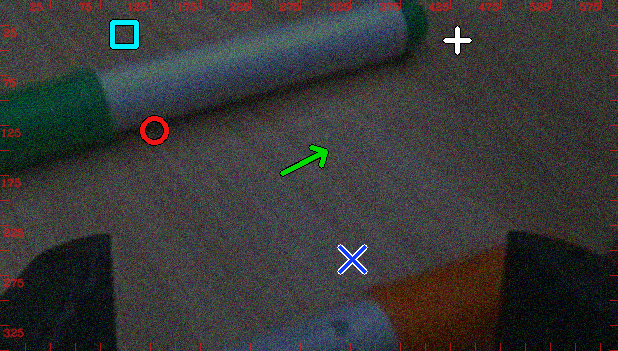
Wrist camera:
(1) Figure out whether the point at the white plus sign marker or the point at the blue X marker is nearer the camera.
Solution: Going with the point at the blue X marker.
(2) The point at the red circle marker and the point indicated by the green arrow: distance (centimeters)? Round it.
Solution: I get 4 cm.
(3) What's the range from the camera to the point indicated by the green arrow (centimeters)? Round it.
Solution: That's 16 cm.
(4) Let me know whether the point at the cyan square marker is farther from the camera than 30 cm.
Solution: nope
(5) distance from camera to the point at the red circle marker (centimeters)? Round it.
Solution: Close to 16 cm.
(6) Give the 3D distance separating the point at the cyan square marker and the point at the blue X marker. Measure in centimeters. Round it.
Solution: I get 9 cm.
